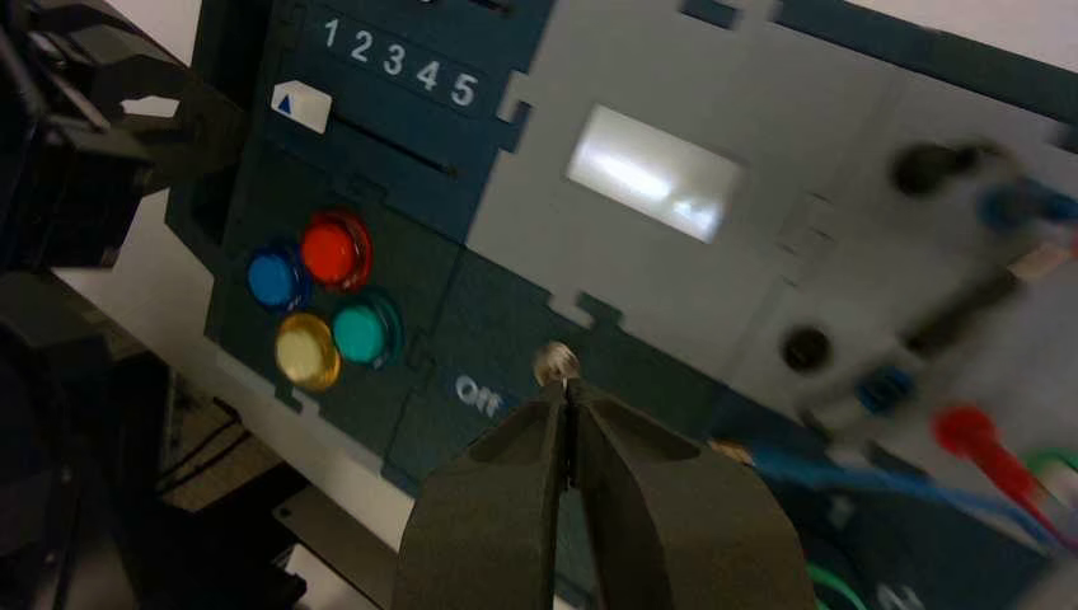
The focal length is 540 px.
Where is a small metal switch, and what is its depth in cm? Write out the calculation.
Position in the image: (556, 364)
Edge pixels: (533, 367), (576, 357)
Apparent size = √((576 - 533)² + (367 - 357)²) = 44 px
Actual size ≈ 1.6 cm
Depth = focal length · actual size / apparent size = 540 · 1.6 / 44 = 19.6 cm
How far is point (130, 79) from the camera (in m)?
0.164
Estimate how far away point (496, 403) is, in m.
0.201
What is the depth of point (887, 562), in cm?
16.3
